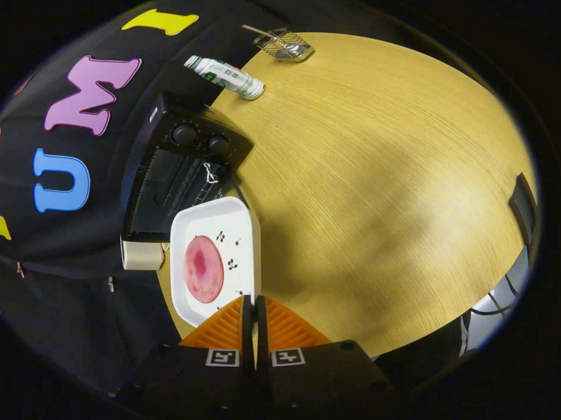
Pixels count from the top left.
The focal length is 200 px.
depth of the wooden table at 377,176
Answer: 22.9 centimetres
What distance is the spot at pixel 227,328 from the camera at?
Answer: 8.9 centimetres
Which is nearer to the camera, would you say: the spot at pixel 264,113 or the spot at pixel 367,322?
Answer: the spot at pixel 367,322
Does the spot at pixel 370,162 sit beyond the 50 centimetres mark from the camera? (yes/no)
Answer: no
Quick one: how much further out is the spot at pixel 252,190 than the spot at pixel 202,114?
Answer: 8.9 centimetres
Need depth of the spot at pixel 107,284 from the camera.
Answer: 63.8 centimetres
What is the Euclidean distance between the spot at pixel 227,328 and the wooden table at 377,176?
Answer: 24.6 centimetres
